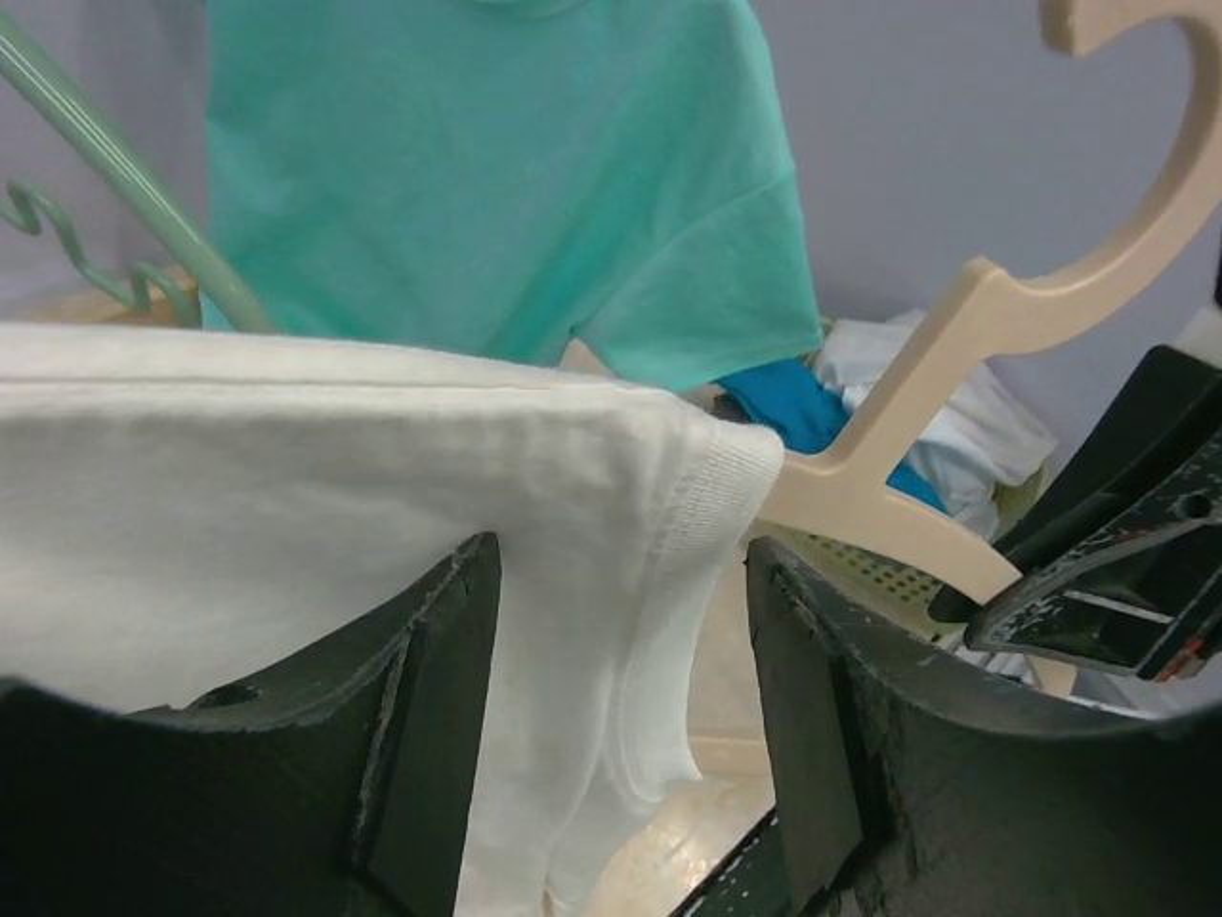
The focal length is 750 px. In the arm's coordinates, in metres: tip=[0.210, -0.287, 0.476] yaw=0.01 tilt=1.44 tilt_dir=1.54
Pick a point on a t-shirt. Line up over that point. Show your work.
T-shirt: pixel (506, 180)
Spot straight below the gripper: (625, 555)
Error right in the picture ≈ -0.032 m
Error up in the picture ≈ 0.313 m
Picture right, in the arm's axes = (cos(yaw), sin(yaw)) = (cos(0.01), sin(0.01)) = (1.000, 0.010)
Picture up, in the arm's axes = (-sin(yaw), cos(yaw)) = (-0.010, 1.000)
Move = error right × picture right + error up × picture up = -0.032 × (1.000, 0.010) + 0.313 × (-0.010, 1.000) = (-0.035, 0.313) m
Goal = tip + move = (0.210, -0.287) + (-0.035, 0.313) = (0.175, 0.026) m
Length of the move = √((-0.035)² + 0.313²) = 0.315 m
Lined up to begin with (within 0.02 m)? 0.315 ≥ 0.02, so no
